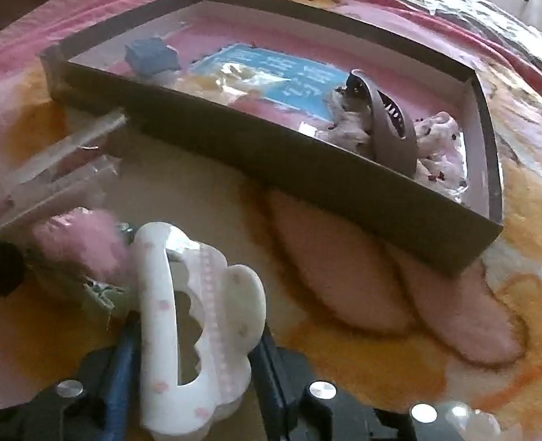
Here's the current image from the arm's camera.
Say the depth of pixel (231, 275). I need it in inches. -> The distance from the camera to pixel (231, 275) is 4.3 inches.
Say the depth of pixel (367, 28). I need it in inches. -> The distance from the camera to pixel (367, 28) is 11.6 inches.
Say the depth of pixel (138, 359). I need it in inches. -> The distance from the camera to pixel (138, 359) is 3.5 inches.
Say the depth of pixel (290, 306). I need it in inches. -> The distance from the camera to pixel (290, 306) is 5.3 inches.
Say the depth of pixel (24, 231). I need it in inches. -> The distance from the camera to pixel (24, 231) is 3.9 inches.
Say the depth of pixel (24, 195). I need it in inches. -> The distance from the camera to pixel (24, 195) is 4.9 inches.
